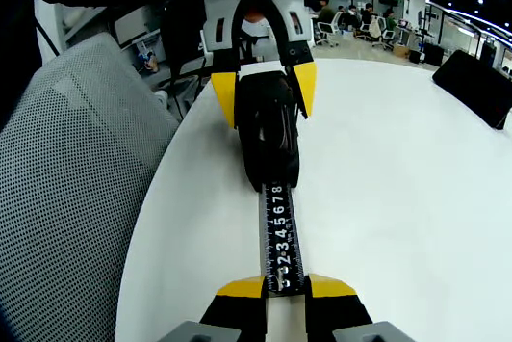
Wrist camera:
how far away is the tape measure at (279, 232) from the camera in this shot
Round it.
The camera is 14 cm from the tape measure at (279, 232).
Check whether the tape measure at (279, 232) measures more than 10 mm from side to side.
yes
